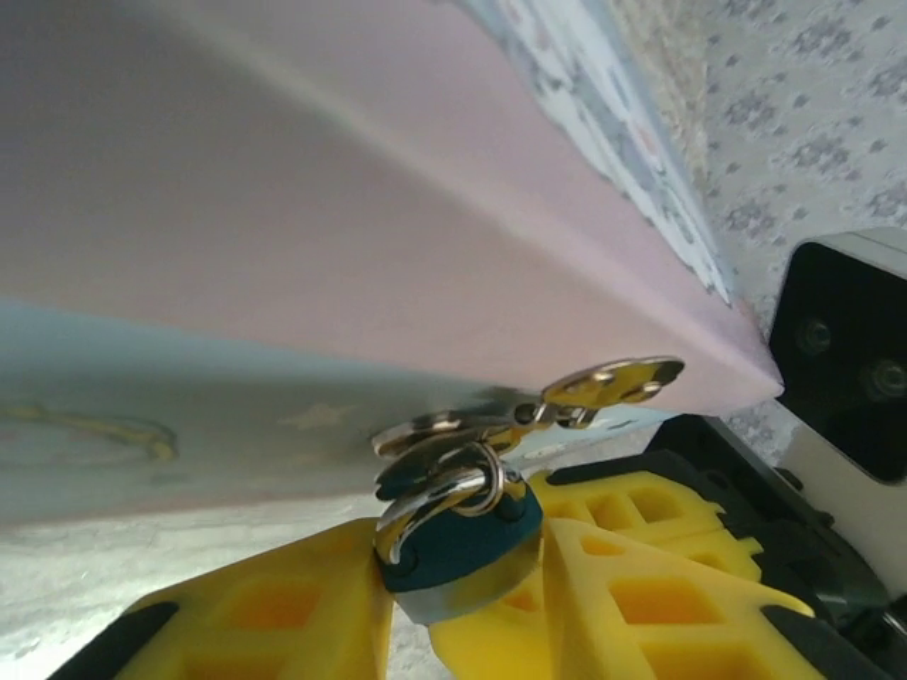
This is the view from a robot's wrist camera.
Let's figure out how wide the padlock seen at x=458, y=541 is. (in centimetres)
I'd estimate 2.5 cm.
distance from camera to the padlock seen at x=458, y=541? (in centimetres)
7.8 cm, roughly.
